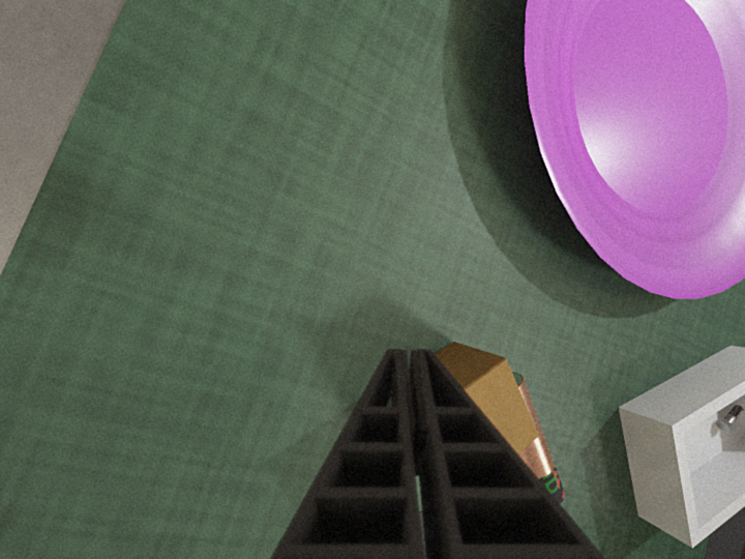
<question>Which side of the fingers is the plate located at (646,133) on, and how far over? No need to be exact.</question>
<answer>15 cm right</answer>
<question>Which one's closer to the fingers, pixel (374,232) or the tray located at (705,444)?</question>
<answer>Pixel (374,232)</answer>
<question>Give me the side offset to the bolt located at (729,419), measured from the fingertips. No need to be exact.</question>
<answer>22 cm right</answer>
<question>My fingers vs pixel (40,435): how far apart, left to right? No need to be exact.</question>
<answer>12 cm left</answer>
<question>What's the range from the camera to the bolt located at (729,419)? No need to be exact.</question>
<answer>25 cm</answer>
